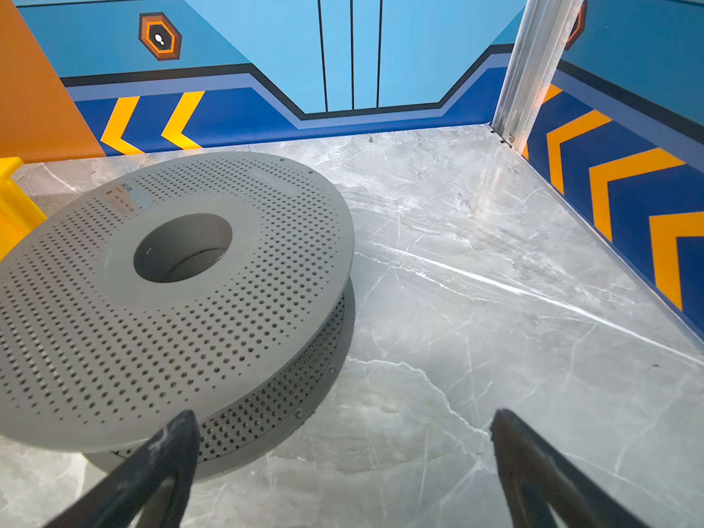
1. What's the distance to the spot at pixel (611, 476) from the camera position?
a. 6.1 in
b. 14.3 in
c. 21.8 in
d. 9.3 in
a
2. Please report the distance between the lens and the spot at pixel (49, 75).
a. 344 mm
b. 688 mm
a
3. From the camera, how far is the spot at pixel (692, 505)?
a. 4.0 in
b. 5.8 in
b
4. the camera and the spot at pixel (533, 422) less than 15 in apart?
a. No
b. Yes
b
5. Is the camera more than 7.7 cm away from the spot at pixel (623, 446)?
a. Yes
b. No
a
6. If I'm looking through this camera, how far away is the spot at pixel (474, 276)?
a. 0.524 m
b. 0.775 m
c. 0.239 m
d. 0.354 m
c
